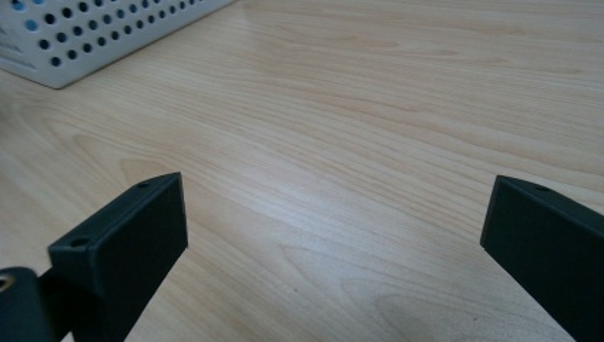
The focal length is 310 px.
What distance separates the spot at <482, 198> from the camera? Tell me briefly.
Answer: It's about 14.9 cm away.
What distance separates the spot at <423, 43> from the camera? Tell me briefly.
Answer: It's about 27.5 cm away.
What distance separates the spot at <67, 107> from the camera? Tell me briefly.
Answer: It's about 25.7 cm away.
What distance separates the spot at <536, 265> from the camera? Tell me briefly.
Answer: It's about 7.2 cm away.
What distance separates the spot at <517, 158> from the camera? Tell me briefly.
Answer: It's about 16.5 cm away.
